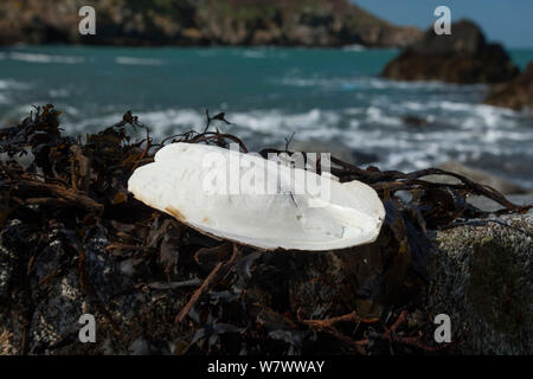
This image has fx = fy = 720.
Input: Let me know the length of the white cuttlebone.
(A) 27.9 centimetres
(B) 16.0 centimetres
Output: (B)
